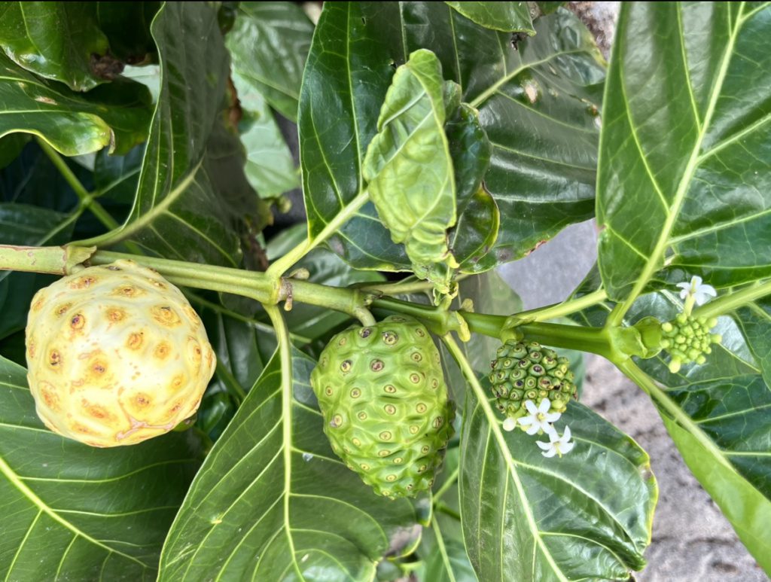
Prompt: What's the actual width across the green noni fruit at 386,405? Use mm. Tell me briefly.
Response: 46mm

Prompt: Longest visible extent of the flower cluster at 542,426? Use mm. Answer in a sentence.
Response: I make the flower cluster at 542,426 about 23mm.

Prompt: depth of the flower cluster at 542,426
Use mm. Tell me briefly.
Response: About 355mm from the camera.

